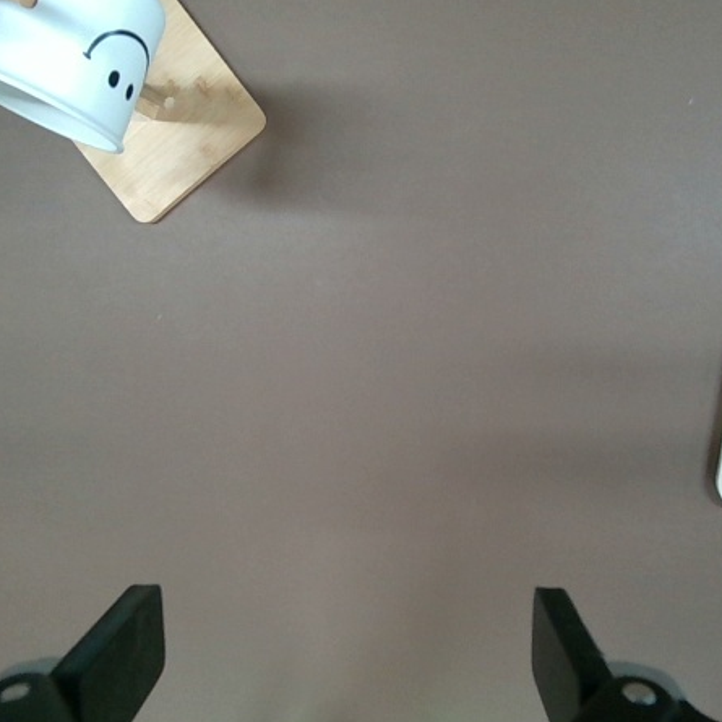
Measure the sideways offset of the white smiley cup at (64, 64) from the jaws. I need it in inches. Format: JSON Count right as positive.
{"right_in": -6.2}

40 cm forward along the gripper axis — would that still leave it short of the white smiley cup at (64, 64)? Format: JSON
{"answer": false}

